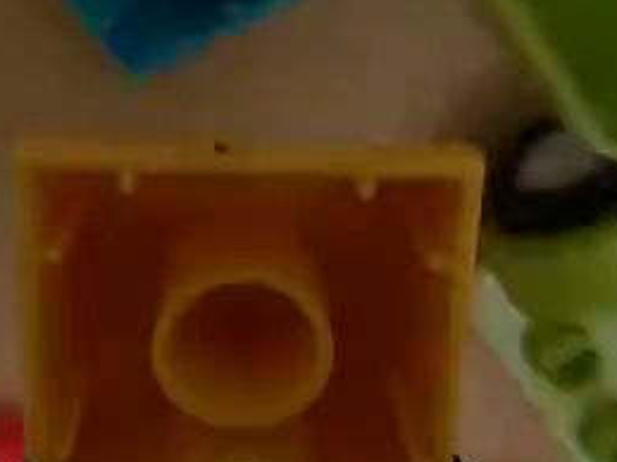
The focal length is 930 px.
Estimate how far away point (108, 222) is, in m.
0.07
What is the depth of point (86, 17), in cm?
12.0
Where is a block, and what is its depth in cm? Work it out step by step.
Position in the image: (248, 317)
Opposite edges: (29, 433), (451, 433)
Size in pixels = 451 - 29 = 422 px
Actual size ≈ 3.2 cm
Distance = focal length * actual size / size in pixels = 930 * 3.2 / 422 = 7.1 cm
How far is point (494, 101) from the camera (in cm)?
13.7
